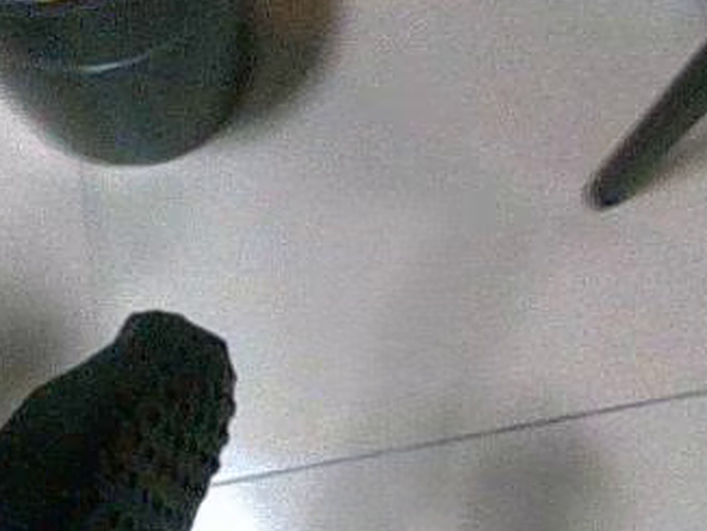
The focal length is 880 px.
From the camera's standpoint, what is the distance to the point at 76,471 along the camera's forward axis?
7.2cm

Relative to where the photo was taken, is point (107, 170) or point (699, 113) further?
point (107, 170)

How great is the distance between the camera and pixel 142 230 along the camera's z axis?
699mm

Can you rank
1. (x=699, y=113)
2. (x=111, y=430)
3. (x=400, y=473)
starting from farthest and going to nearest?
(x=400, y=473) > (x=699, y=113) > (x=111, y=430)

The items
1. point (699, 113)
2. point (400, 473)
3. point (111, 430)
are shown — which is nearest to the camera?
point (111, 430)

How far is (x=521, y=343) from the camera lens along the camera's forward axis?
682 mm

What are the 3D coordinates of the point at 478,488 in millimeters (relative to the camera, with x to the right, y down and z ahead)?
(95, 169, 656)

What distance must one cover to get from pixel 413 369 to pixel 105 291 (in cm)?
23.9

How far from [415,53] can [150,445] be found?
685 mm

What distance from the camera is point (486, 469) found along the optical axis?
2.163 ft

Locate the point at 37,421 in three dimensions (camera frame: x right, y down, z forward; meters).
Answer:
(-0.026, 0.013, 0.077)

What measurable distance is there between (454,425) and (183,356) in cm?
59.4

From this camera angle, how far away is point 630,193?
694mm

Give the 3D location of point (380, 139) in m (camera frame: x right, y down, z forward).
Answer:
(0.023, -0.102, 0.718)

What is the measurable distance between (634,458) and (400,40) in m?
0.390

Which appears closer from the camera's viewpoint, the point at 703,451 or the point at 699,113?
the point at 699,113

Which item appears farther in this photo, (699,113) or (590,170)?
(590,170)

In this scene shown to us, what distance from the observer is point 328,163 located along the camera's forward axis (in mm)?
712

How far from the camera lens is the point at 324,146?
0.716 m

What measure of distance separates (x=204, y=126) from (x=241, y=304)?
13.8 cm

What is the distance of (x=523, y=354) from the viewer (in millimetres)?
680

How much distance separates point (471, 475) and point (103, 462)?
612 millimetres

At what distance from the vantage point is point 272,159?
0.715m
